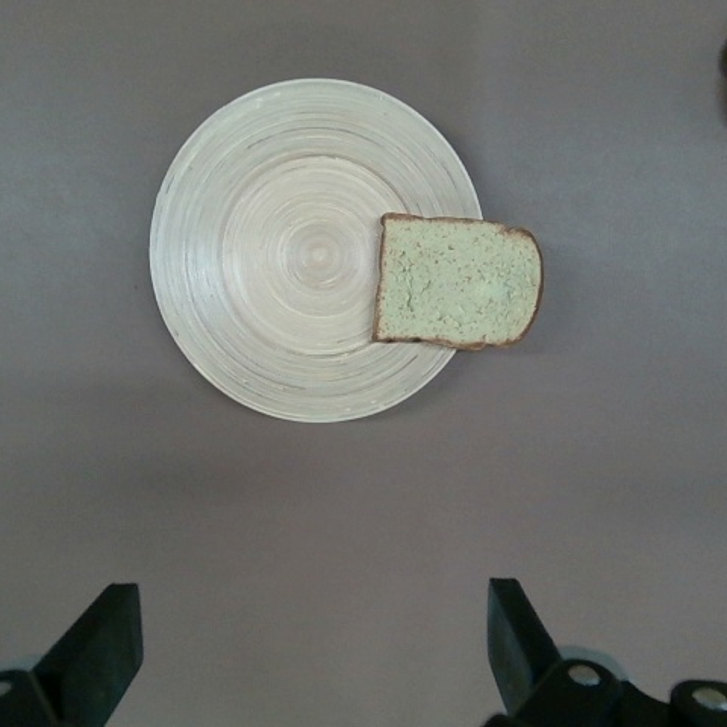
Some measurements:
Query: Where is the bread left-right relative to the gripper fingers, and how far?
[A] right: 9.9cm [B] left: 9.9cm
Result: A
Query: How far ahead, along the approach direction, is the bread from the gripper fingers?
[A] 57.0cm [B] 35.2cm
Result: B
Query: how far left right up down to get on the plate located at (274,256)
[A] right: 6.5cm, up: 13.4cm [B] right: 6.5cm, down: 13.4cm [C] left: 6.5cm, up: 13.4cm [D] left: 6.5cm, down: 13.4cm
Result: C
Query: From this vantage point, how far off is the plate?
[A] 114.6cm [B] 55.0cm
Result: B
